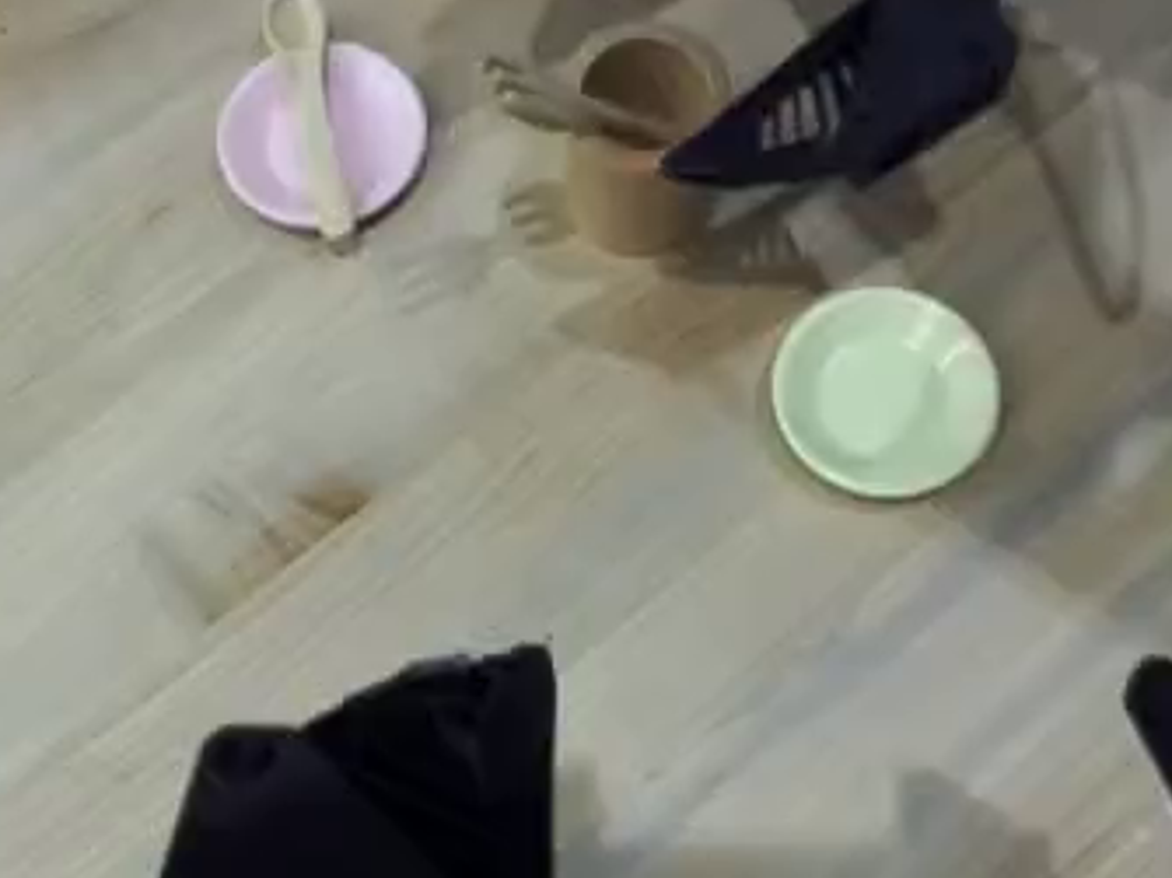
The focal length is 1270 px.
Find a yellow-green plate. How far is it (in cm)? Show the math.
Location: (883, 376)
Endpoints: (771, 393), (998, 393)
Size in the image = 998 - 771 = 227 px
Real size ≈ 8.0 cm
Depth = focal length * real size / size in the image = 1270 * 8.0 / 227 = 44.8 cm
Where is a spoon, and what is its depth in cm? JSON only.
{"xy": [292, 8], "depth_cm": 50.6}
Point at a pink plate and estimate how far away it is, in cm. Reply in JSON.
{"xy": [376, 110], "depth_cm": 48.9}
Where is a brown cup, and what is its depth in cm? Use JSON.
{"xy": [655, 71], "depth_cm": 44.4}
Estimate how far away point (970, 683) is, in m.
0.435
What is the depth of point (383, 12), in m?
0.508
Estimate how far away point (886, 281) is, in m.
0.473
